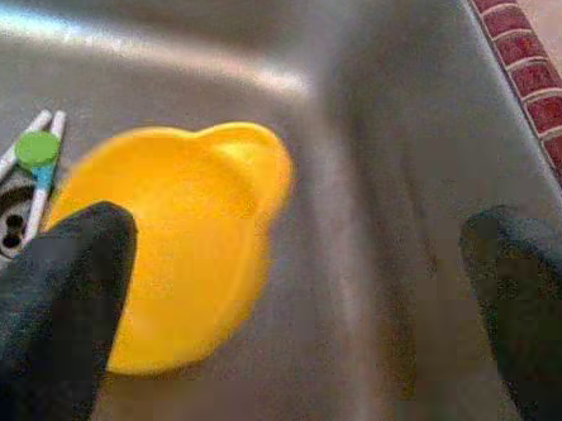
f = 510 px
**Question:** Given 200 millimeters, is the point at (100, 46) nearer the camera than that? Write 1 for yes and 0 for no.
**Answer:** 0

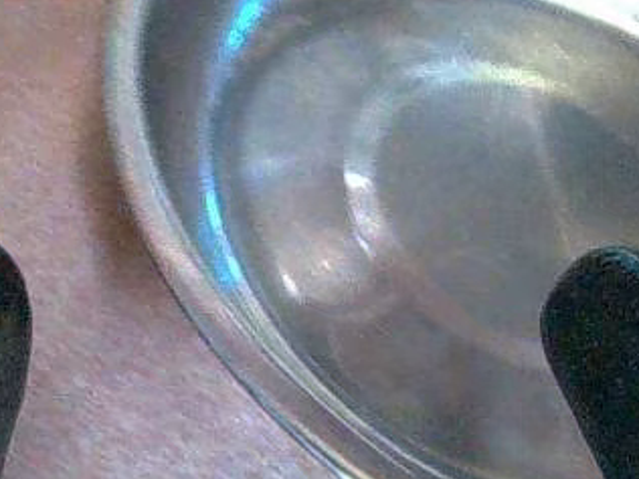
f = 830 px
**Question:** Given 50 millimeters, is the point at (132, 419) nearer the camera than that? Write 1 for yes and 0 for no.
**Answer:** 0

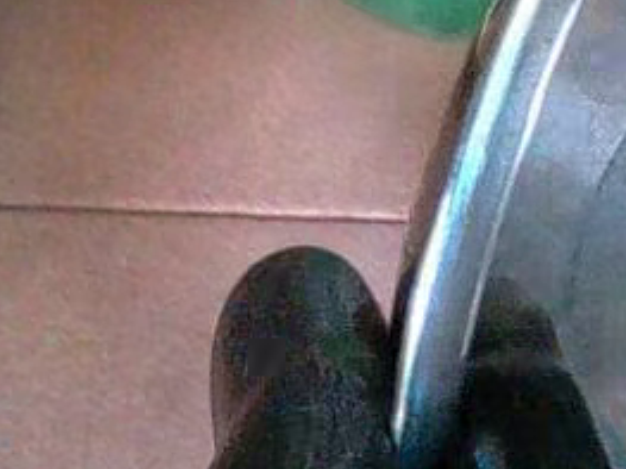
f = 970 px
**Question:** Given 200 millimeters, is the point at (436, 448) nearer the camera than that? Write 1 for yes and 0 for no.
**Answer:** 1

